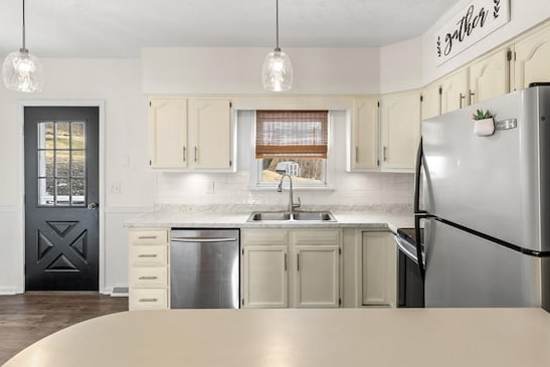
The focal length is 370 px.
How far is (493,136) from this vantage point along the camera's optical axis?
1.27m

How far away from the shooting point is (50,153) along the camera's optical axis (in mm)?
3915

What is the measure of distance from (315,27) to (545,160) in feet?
7.46

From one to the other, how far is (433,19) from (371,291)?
224cm

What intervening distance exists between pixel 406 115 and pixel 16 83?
2915 millimetres

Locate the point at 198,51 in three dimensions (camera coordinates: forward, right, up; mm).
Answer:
(3430, -710, 1225)

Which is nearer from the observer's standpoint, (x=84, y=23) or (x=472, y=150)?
(x=472, y=150)

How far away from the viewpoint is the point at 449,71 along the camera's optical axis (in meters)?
2.64

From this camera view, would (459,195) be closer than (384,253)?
Yes

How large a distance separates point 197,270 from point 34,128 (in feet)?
8.05

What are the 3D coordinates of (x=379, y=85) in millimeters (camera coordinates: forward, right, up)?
(3433, 972, 907)

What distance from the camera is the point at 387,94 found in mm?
3392

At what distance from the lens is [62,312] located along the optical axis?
3.47m

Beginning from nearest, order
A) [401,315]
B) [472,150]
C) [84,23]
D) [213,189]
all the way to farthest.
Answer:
1. [401,315]
2. [472,150]
3. [84,23]
4. [213,189]

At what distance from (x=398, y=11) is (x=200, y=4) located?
1423mm

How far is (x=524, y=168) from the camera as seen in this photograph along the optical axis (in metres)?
1.11

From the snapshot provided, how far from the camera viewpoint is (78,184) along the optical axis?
3.93 metres

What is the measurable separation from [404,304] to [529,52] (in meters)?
1.59

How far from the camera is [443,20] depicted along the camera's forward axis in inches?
108

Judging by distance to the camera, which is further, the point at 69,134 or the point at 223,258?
the point at 69,134

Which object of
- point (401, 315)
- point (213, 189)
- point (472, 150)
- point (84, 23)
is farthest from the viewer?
point (213, 189)

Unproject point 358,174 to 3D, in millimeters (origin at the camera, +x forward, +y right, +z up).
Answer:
(3800, 856, 94)

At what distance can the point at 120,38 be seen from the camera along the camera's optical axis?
327cm
